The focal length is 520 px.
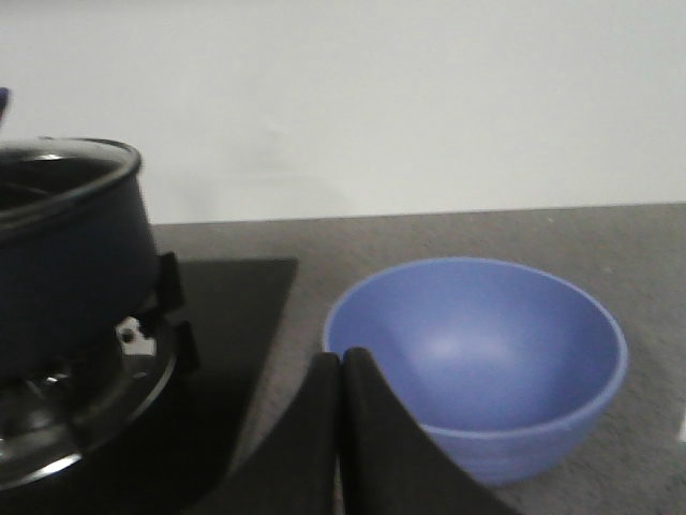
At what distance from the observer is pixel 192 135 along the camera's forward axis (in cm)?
56.2

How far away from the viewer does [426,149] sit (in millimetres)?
574

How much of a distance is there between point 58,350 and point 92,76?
355mm

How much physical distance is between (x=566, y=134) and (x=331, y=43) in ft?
0.878

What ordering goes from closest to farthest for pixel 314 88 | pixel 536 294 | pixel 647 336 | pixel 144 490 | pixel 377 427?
pixel 377 427 → pixel 144 490 → pixel 536 294 → pixel 647 336 → pixel 314 88

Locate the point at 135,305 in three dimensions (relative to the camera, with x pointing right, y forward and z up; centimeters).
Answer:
(-12.7, 31.6, -3.5)

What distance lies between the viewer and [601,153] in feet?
1.895

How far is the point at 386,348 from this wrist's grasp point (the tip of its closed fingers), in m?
0.216

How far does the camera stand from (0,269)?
0.249 meters

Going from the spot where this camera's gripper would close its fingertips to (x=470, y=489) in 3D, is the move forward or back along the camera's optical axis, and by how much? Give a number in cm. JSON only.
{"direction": "back", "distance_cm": 5.2}

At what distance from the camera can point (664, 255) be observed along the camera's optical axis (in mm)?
464

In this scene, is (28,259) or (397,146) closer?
(28,259)

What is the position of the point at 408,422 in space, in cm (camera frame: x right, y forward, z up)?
(1.0, 8.4, -2.8)

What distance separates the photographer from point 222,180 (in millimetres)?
586

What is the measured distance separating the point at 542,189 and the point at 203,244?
380 mm

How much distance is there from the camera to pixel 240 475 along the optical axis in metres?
0.069

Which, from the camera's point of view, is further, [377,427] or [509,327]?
[509,327]

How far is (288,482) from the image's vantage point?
0.067m

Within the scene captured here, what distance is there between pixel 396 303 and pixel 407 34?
1.018ft

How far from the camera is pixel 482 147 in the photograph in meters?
0.573

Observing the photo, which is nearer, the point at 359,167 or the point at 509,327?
the point at 509,327

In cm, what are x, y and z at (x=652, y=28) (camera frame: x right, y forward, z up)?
(30.1, 52.1, 21.5)

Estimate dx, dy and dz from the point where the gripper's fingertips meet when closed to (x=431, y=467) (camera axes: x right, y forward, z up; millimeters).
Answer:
(11, -46, 2)

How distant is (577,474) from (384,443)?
243mm

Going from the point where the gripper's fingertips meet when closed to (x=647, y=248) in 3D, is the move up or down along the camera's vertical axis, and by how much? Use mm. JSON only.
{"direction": "up", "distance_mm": 30}

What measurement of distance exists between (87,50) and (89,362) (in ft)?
1.132

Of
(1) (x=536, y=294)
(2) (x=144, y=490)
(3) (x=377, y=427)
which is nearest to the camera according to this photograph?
(3) (x=377, y=427)
